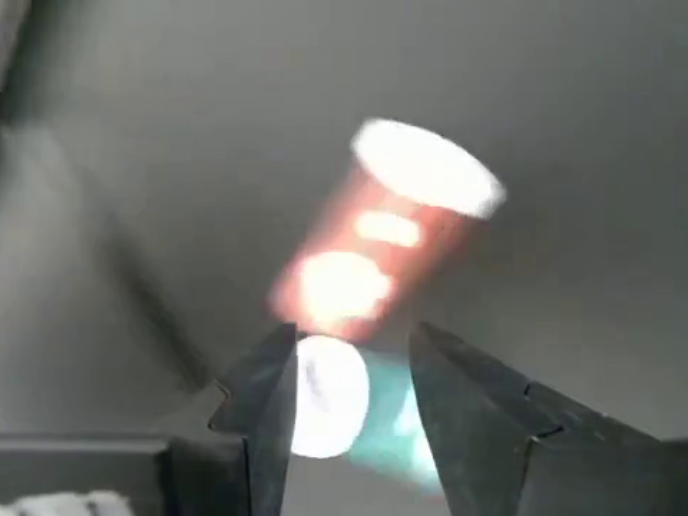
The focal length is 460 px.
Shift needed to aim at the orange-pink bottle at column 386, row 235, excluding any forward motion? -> Correction is 12 mm to the right and 15 mm up.
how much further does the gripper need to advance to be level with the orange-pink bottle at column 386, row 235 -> The orange-pink bottle at column 386, row 235: 35 mm.
